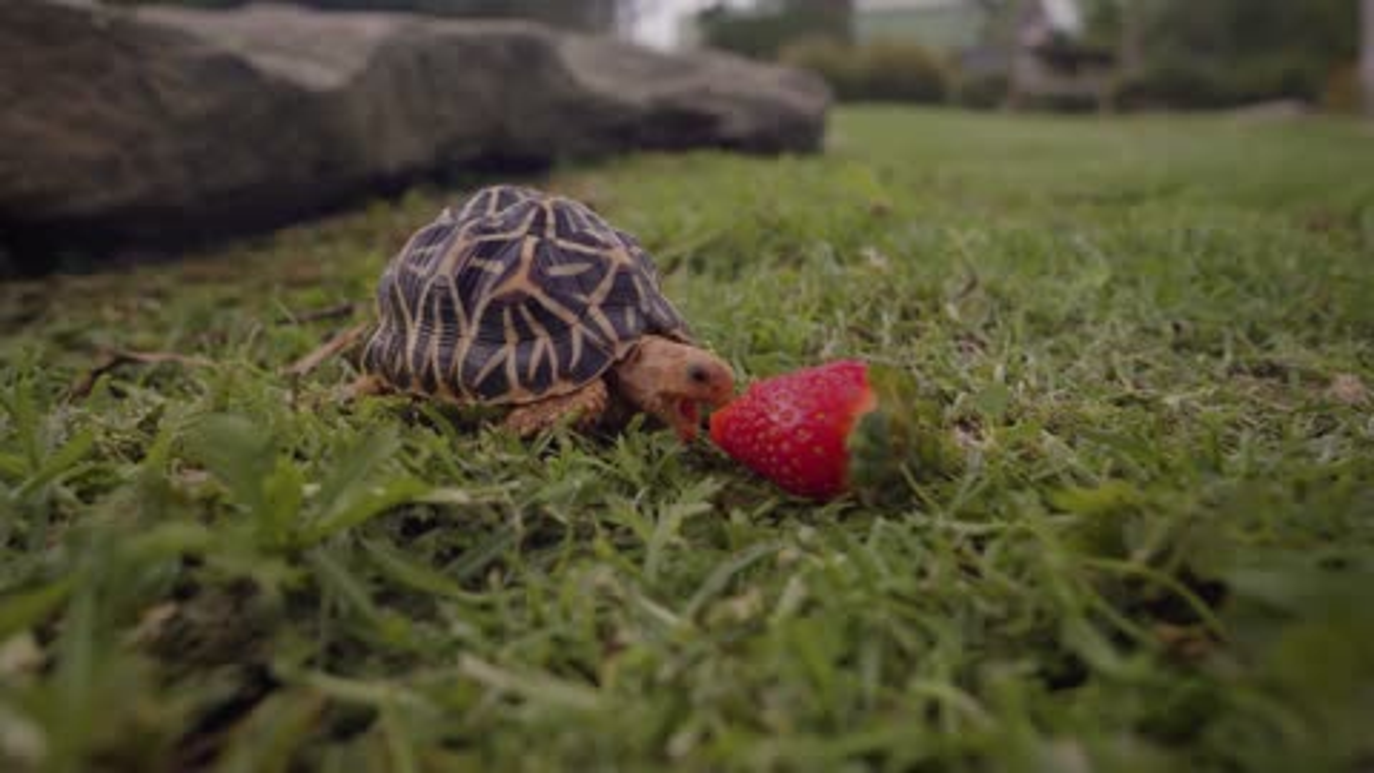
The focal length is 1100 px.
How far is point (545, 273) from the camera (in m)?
0.235
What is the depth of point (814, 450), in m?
0.202
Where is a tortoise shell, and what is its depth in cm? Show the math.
Pixel: (513, 302)
Edge pixels: (373, 330), (656, 276)
Size in the image = √((656 - 373)² + (330 - 276)²) = 288 px
True size ≈ 6.2 cm
Depth = focal length × true size / size in the image = 1100 × 6.2 / 288 = 23.7 cm
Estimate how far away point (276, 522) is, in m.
0.176
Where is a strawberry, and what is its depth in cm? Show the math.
Pixel: (834, 430)
Edge pixels: (711, 425), (948, 442)
Size in the image = √((948 - 711)² + (442 - 425)²) = 238 px
True size ≈ 4.4 cm
Depth = focal length × true size / size in the image = 1100 × 4.4 / 238 = 20.3 cm
